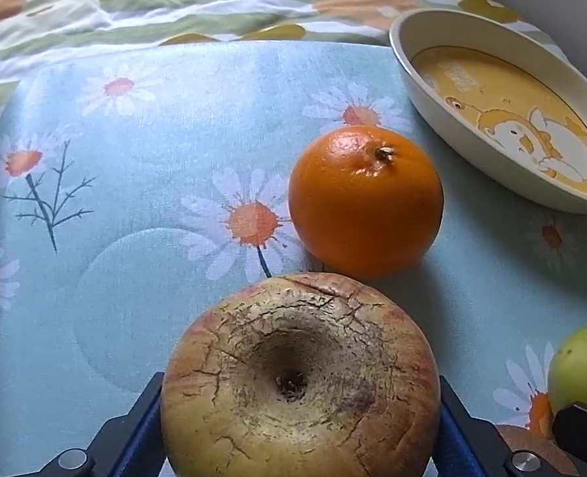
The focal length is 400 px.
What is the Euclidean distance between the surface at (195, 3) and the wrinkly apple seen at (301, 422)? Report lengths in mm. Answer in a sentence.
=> The distance from the surface at (195, 3) to the wrinkly apple seen at (301, 422) is 779 mm.
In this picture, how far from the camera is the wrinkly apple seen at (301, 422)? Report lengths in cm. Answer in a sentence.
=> The range from the camera to the wrinkly apple seen at (301, 422) is 7.3 cm.
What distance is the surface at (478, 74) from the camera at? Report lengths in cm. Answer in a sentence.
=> In this image, the depth of the surface at (478, 74) is roughly 26.2 cm.
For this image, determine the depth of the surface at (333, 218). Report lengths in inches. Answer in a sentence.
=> From the lens, the surface at (333, 218) is about 5.3 in away.
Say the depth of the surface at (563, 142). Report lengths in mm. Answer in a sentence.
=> Seen from the camera, the surface at (563, 142) lies at a depth of 236 mm.
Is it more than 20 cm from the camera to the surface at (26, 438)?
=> Nope
